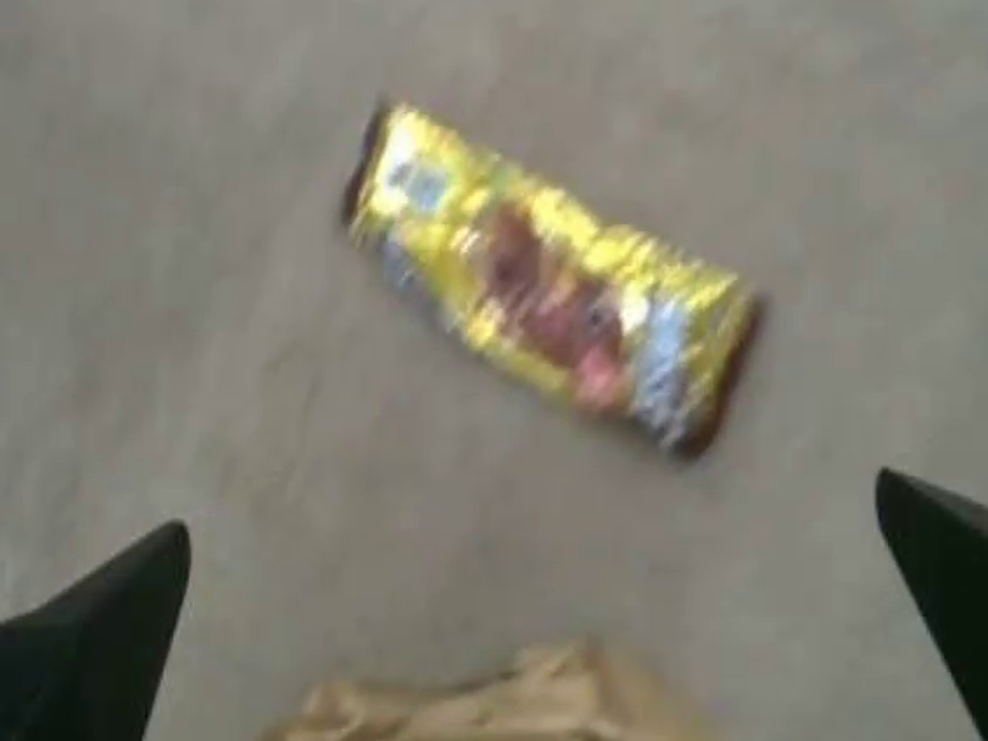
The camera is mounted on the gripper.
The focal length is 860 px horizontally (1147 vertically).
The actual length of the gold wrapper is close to 204 millimetres.
